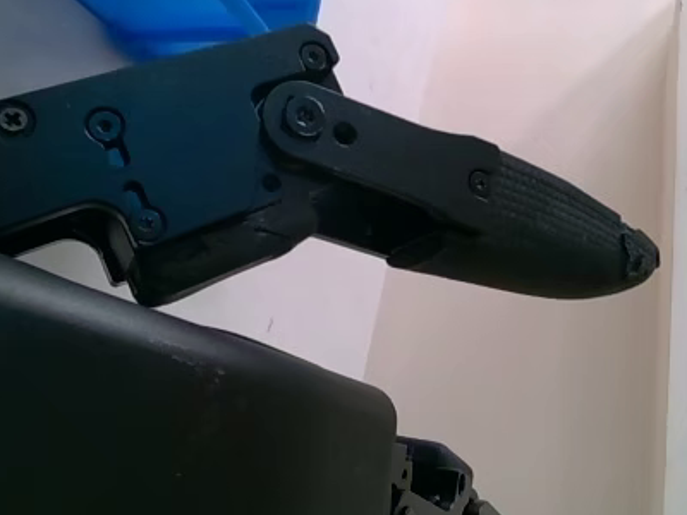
[request] the point at (375, 84) or the point at (476, 127) nearer to camera
[reply] the point at (375, 84)
[request] the point at (11, 172) or the point at (540, 478) nearer to camera
[reply] the point at (11, 172)
[request] the point at (519, 138) or the point at (631, 430) nearer to camera
[reply] the point at (631, 430)
[request] How far back from the lens is the point at (194, 170), in mm?
[reply] 81 mm
